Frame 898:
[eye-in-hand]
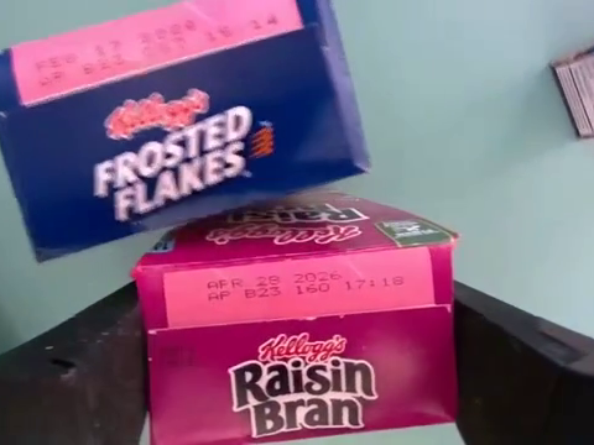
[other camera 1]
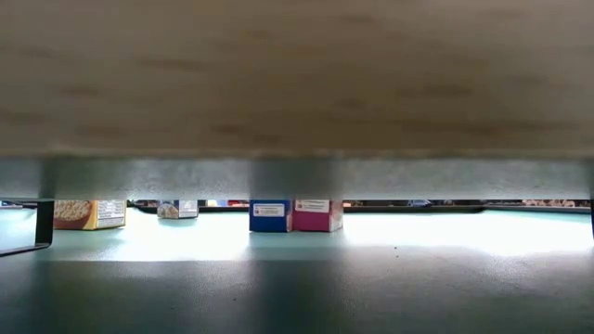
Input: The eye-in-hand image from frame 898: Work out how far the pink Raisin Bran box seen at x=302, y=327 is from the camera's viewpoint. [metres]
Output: 0.081 m.
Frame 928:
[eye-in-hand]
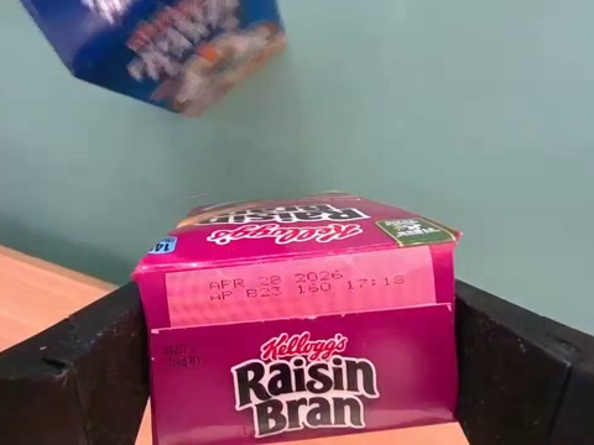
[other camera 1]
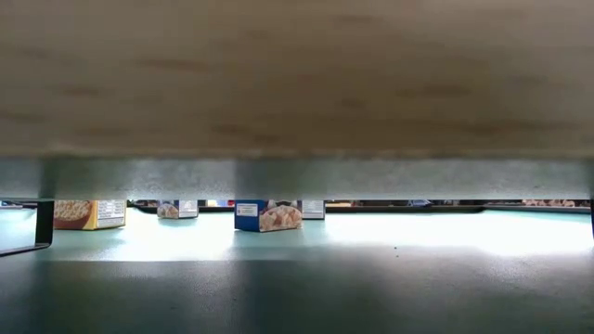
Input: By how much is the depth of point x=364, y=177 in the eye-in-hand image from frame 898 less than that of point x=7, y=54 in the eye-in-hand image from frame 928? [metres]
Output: 0.040 m.
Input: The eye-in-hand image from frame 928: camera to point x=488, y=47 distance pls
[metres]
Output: 0.234 m.
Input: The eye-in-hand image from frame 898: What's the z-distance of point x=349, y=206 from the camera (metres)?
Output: 0.132 m.
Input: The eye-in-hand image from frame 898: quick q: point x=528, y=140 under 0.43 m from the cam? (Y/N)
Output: Y.
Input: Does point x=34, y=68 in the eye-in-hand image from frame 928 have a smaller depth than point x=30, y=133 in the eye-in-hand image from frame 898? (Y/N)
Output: N.
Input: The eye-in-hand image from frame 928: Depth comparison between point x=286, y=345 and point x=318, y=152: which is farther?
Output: Point x=318, y=152.
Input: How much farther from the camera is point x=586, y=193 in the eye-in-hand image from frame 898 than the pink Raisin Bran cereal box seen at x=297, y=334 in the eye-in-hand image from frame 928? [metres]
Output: 0.144 m.
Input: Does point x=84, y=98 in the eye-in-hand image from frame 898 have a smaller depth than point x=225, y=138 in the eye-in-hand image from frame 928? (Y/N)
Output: Y.
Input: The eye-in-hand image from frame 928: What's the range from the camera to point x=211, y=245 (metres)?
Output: 0.094 m.
